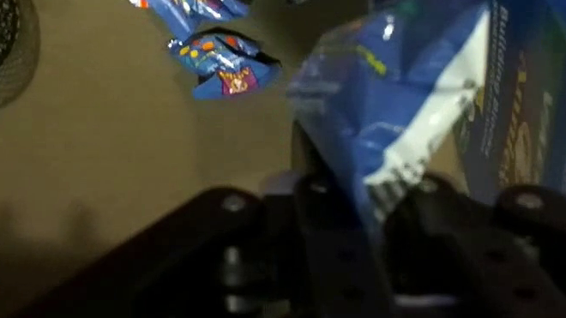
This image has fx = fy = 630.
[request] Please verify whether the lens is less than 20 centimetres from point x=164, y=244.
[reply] yes
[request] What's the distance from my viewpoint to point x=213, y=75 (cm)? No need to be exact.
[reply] 44
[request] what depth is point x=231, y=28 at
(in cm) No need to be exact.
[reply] 43
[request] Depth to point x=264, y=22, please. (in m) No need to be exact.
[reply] 0.43
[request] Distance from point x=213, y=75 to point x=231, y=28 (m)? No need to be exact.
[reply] 0.04
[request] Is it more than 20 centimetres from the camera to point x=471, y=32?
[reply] no
